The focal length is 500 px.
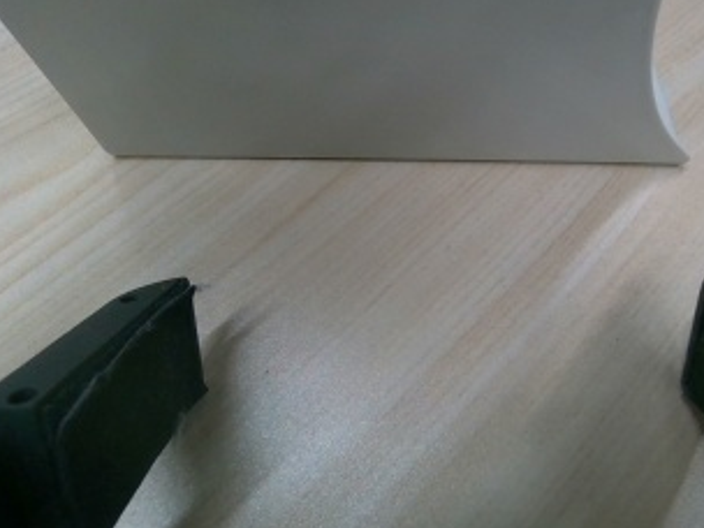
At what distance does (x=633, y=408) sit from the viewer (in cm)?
9.3

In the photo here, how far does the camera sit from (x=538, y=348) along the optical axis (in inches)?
3.94

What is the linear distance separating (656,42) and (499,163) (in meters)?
0.07

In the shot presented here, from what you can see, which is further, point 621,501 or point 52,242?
point 52,242

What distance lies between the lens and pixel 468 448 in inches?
3.64

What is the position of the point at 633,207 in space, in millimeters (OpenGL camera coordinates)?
(66, 13, -113)

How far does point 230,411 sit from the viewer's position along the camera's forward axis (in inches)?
3.89

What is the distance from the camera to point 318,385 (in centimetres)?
10.0

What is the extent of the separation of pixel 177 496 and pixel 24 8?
90 mm

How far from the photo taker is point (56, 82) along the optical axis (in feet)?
0.35

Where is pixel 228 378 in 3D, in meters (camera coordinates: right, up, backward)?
(-0.024, -0.023, -0.102)

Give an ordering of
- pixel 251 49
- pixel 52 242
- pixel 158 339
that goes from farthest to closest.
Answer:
pixel 52 242 > pixel 251 49 > pixel 158 339

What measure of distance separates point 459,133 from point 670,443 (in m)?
0.08

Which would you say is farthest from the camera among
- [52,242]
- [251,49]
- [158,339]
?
[52,242]

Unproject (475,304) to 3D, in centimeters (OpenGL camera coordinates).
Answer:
(2.6, -0.9, -10.5)

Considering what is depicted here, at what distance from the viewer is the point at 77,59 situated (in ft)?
0.33

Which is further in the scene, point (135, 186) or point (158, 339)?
point (135, 186)

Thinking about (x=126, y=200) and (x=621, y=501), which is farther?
(x=126, y=200)

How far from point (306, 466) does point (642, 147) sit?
0.331 feet

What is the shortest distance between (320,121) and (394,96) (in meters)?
0.02

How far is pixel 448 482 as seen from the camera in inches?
3.54

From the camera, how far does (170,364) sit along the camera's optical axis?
3.11 inches

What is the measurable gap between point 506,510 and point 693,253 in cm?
7.0
